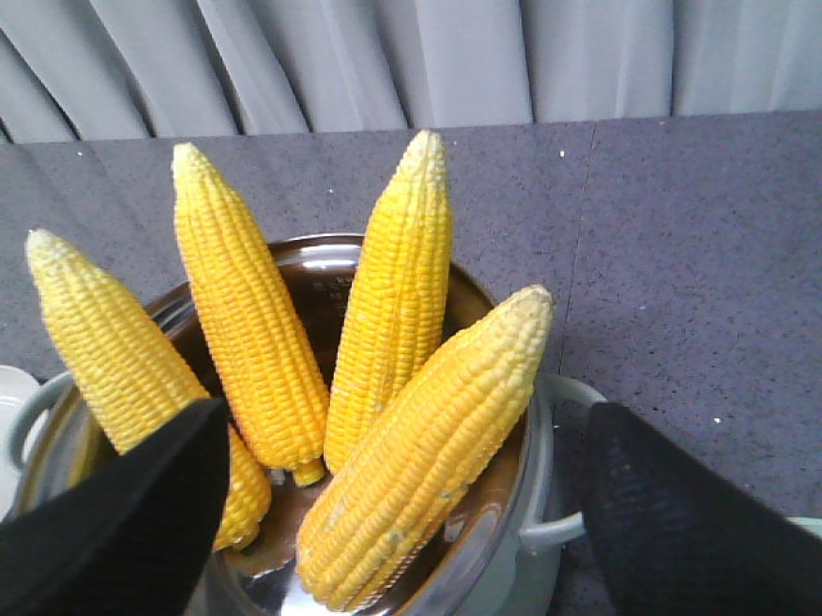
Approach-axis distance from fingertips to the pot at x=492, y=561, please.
The pot at x=492, y=561: 8.7 cm.
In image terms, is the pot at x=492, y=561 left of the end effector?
nope
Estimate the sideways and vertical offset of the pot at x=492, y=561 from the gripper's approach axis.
It's 3.2 cm right and 11.1 cm down in the gripper's frame.
